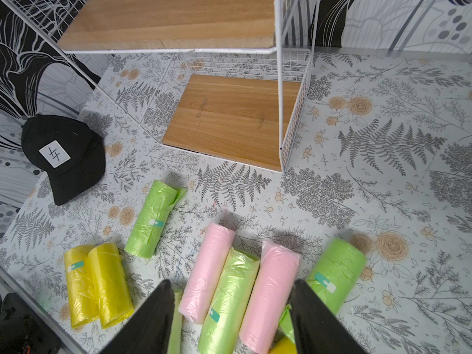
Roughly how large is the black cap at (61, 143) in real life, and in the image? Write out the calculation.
Actual size ≈ 20.1 cm
Edges: (44, 115), (89, 188)
Apparent size = √((89 − 44)² + (188 − 115)²) = 86 px
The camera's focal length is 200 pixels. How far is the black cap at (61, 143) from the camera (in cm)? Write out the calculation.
Depth = focal length × actual size ÷ apparent size = 200 × 20.1 ÷ 86 = 46.7 cm
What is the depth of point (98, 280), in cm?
36.1
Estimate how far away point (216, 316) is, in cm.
29.0
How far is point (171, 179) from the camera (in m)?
0.443
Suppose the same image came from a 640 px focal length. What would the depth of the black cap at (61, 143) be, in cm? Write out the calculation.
Depth = focal length × actual size ÷ apparent size = 640 × 20.1 ÷ 86 = 149.6 cm
